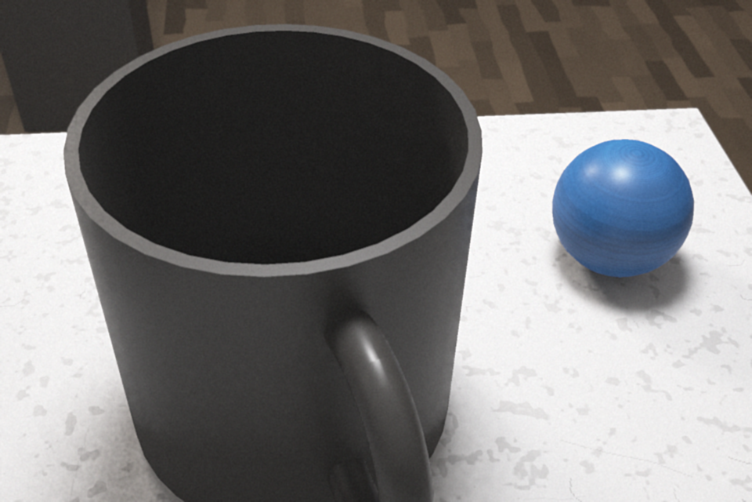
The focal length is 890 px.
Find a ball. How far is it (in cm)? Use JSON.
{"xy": [623, 208], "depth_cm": 25.8}
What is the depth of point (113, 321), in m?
0.192
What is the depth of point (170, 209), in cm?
23.8
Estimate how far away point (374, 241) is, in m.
0.259
